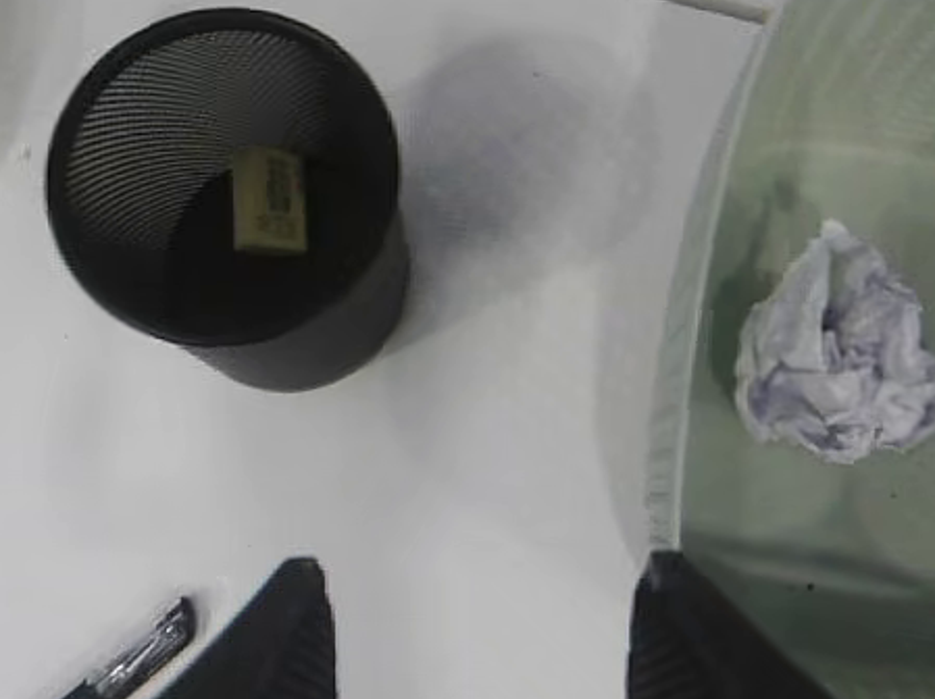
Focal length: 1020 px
| true width of the eraser | 2.2 centimeters |
| est. length of the eraser | 3.4 centimeters |
